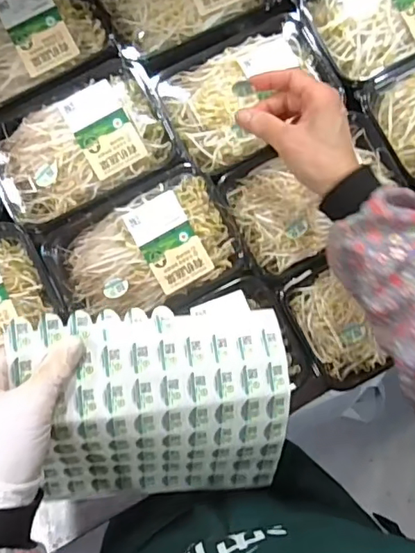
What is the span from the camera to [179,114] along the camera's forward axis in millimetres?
541

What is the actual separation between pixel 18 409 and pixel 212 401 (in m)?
0.140

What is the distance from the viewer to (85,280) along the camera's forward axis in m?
0.533

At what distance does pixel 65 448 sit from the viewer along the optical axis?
41.6 centimetres

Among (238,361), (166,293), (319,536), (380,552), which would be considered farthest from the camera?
(166,293)

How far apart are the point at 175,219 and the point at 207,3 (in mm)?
232

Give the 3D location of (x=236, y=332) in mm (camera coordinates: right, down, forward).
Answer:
(23, 44, 422)

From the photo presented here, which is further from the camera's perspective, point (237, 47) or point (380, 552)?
point (237, 47)

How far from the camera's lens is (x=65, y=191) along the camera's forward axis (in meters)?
0.530

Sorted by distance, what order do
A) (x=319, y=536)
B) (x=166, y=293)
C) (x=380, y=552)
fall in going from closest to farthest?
1. (x=380, y=552)
2. (x=319, y=536)
3. (x=166, y=293)

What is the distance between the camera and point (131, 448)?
428 millimetres

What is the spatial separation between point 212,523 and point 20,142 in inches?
16.17

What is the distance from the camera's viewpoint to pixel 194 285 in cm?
52.9

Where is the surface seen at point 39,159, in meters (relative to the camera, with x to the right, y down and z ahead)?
(-0.167, -0.116, 0.528)

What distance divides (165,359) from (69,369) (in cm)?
7.1

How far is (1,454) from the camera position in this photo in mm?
347

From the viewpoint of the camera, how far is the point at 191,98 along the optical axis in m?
0.540

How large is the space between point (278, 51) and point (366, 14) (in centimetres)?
10.4

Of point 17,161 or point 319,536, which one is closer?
point 319,536

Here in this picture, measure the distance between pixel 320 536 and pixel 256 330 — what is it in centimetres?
15.5

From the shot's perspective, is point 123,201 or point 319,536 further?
point 123,201

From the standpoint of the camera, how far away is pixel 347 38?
0.553 m

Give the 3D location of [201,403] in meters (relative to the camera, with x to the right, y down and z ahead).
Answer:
(-0.004, 0.097, 0.407)
